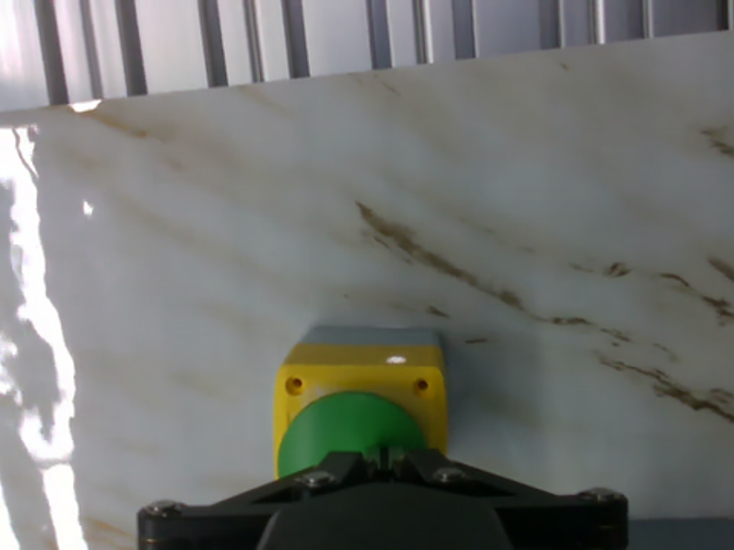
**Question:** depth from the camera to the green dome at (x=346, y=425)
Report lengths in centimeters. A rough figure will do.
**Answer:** 26

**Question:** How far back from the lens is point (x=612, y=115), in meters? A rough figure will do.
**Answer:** 0.32

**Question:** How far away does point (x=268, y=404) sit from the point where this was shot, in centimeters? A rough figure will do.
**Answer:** 36

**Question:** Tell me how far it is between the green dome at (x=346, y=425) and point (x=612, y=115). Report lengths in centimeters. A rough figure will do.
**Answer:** 19

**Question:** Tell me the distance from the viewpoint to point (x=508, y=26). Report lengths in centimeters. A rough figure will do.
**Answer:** 32

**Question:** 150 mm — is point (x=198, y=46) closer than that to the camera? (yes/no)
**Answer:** No

